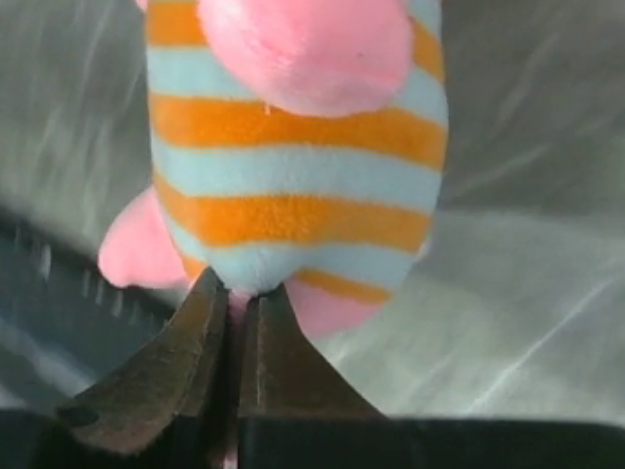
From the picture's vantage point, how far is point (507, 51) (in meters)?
0.195

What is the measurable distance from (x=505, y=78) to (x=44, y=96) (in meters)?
0.226

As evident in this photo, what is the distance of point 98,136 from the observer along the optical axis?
314 mm

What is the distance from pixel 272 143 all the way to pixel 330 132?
11mm

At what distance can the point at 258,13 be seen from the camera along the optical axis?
0.113 m

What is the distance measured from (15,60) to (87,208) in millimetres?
81

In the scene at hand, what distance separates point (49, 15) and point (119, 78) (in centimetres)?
5.1

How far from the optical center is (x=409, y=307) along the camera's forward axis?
24.3cm

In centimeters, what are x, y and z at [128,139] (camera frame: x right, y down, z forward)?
(-8.0, -4.1, 30.2)

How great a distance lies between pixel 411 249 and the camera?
14.7cm

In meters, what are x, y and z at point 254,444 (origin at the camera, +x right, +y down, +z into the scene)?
(-0.003, 0.010, 0.033)

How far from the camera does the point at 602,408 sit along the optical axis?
0.702ft

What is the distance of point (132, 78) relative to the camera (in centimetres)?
28.8

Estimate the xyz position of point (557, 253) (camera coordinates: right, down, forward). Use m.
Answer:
(0.069, 0.005, 0.206)

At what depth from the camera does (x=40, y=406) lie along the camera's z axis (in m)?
0.418

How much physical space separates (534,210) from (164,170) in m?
0.115

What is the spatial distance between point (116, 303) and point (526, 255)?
20.9cm

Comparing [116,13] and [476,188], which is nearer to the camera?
[476,188]

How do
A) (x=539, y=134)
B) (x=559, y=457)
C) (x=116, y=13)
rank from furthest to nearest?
(x=116, y=13) → (x=539, y=134) → (x=559, y=457)

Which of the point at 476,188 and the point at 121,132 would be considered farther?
the point at 121,132

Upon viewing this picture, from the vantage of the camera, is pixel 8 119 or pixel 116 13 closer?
pixel 116 13

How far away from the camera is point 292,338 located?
0.102 m

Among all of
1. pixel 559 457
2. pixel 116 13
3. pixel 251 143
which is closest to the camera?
pixel 559 457
